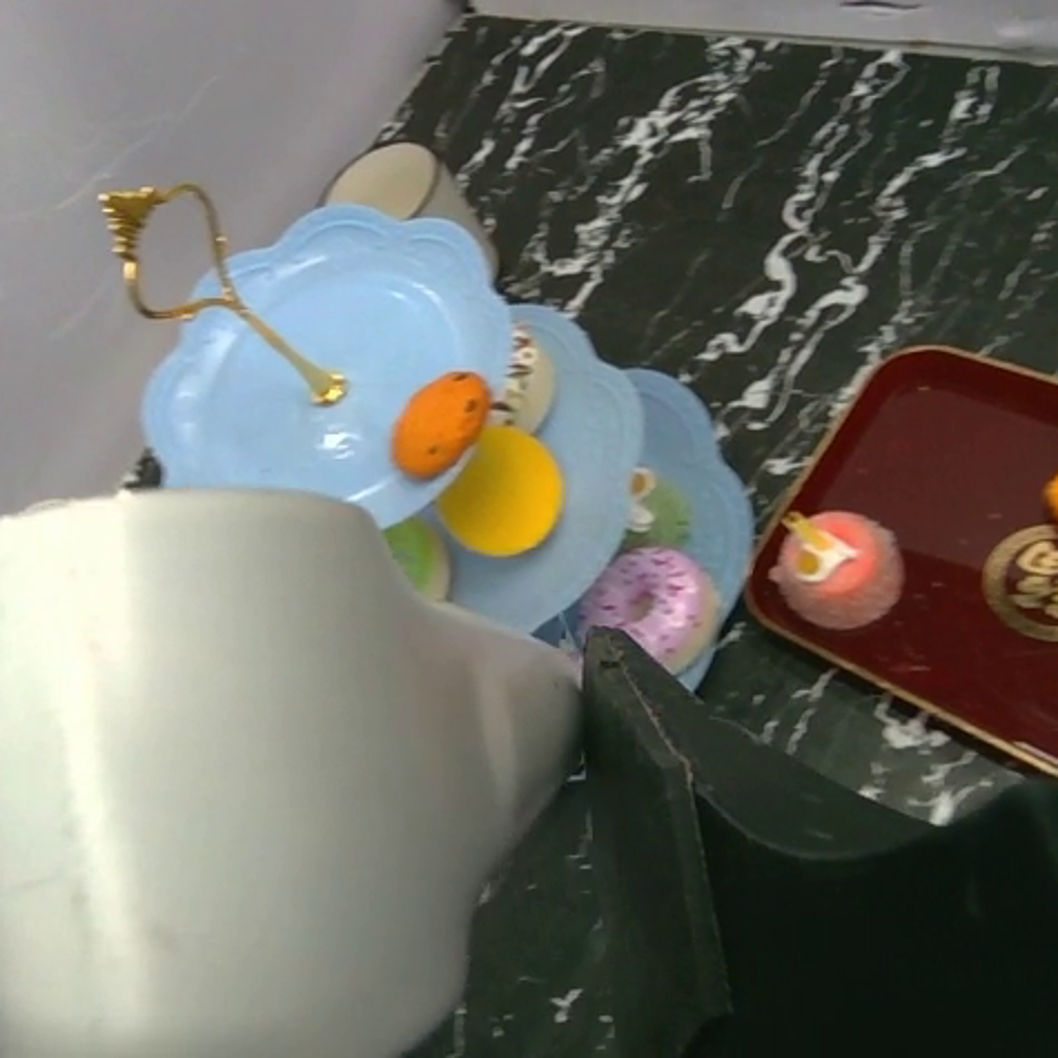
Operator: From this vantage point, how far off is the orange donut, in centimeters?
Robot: 34.3 centimetres
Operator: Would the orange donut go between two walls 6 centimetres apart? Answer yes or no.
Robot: Yes
